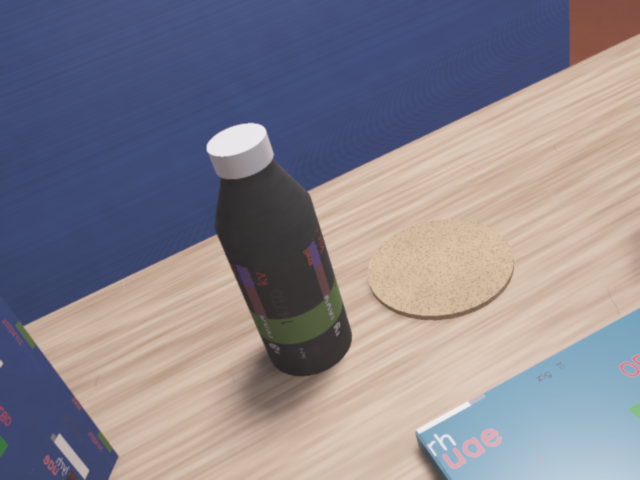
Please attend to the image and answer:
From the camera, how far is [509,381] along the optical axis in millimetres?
327

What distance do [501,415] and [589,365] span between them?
2.08 inches

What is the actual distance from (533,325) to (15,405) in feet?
0.892

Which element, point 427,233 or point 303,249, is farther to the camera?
point 427,233

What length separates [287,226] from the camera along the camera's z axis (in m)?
0.320

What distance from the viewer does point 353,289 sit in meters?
0.428

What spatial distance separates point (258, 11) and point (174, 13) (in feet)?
0.280

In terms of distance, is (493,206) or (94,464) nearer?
(94,464)

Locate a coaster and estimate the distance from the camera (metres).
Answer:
(441, 269), 0.417 metres

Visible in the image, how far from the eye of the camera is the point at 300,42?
686 mm

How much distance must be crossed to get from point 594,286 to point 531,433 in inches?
4.66

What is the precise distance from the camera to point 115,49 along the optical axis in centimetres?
61.1

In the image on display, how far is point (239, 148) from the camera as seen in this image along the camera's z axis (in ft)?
1.002

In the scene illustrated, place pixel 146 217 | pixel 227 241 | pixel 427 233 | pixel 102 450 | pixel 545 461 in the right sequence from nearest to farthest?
pixel 545 461 < pixel 227 241 < pixel 102 450 < pixel 427 233 < pixel 146 217

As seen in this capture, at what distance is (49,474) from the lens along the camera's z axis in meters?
0.311

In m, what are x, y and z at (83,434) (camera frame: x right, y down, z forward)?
(-0.124, 0.102, 0.337)

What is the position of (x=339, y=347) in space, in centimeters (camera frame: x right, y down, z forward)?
(1.1, 6.3, 37.8)

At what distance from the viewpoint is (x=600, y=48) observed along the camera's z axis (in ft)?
8.515
